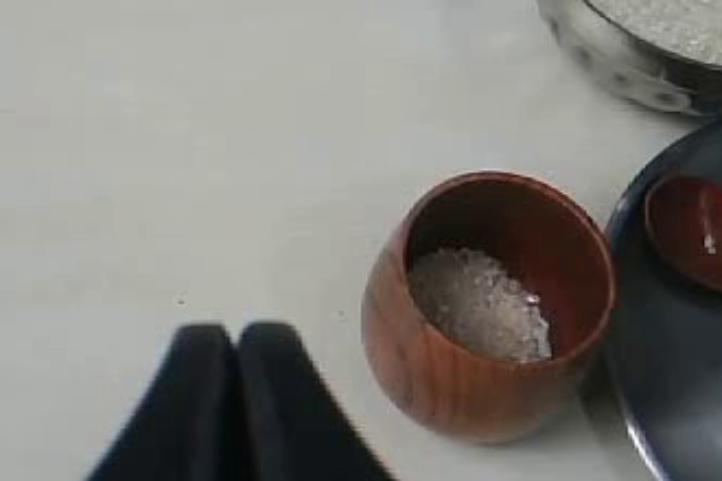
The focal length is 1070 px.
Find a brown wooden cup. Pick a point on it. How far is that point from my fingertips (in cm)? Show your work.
Where the fingertips would meet: at (236, 406), depth ≈ 12.0 cm
Brown wooden cup: at (471, 396), depth ≈ 32.6 cm
Ahead = object depth - fingertip depth = 32.6 - 12.0 = 20.6 cm
Right of the fingertips ≈ 7.4 cm
Down from the fingertips ≈ 5.2 cm
Total distance = √(ahead² + right² + down²) = √(20.6² + 7.4² + 5.2²) = 22.5 cm
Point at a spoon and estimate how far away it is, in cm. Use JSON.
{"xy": [709, 235], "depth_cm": 41.2}
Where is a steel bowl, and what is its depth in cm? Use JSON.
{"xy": [659, 79], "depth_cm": 40.3}
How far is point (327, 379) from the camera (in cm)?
38.7
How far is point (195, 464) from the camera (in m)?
0.086
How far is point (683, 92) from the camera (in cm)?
40.7
